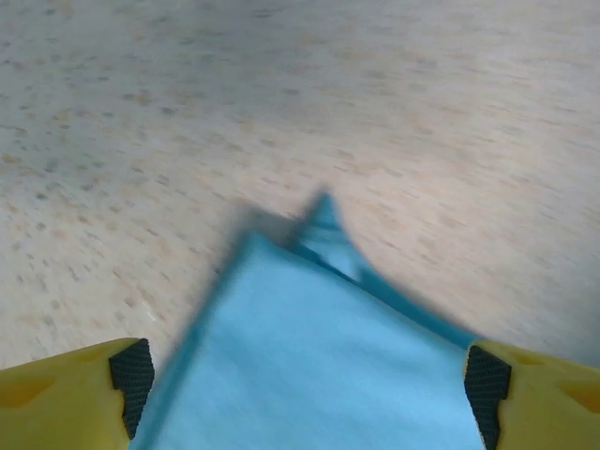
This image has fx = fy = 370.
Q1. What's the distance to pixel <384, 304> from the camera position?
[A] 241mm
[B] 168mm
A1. [B]

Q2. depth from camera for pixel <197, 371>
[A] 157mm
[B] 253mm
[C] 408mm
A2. [A]

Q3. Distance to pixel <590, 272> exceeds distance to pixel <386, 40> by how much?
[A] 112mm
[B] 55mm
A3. [B]

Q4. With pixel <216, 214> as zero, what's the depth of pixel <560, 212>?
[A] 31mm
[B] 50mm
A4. [B]

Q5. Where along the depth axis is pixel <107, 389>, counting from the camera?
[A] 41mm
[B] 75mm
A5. [B]

